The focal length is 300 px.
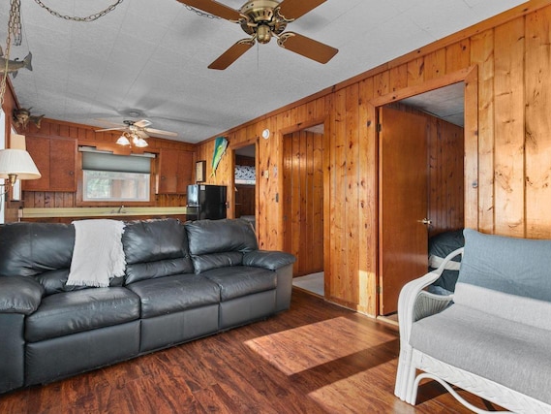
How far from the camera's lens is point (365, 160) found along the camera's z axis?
3176 mm

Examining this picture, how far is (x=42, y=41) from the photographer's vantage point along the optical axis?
248 centimetres

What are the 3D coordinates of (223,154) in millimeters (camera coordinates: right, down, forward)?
(-1001, -996, 5655)

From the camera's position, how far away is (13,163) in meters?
2.03

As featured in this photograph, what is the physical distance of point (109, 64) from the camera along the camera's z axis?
2912 millimetres

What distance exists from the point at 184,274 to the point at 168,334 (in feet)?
2.00

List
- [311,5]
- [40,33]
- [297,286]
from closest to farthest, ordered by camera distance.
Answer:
[311,5]
[40,33]
[297,286]

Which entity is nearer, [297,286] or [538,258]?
[538,258]

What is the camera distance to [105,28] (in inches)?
90.8

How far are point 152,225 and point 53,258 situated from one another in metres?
0.83

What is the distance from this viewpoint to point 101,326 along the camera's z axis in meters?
2.01

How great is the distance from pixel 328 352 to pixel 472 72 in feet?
8.10

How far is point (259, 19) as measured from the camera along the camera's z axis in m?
1.69

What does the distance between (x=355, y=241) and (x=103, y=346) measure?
2489 millimetres

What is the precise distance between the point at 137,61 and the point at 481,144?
311 cm

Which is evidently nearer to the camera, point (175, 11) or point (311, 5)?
point (311, 5)

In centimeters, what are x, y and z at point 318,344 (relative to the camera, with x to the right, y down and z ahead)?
(35, 113, 246)

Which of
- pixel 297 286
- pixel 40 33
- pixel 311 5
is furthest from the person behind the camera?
pixel 297 286

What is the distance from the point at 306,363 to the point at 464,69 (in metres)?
2.60

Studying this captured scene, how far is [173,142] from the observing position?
6395 millimetres

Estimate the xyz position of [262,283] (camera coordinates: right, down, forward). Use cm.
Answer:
(-12, 74, 289)

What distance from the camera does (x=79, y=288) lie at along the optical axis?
7.53 feet
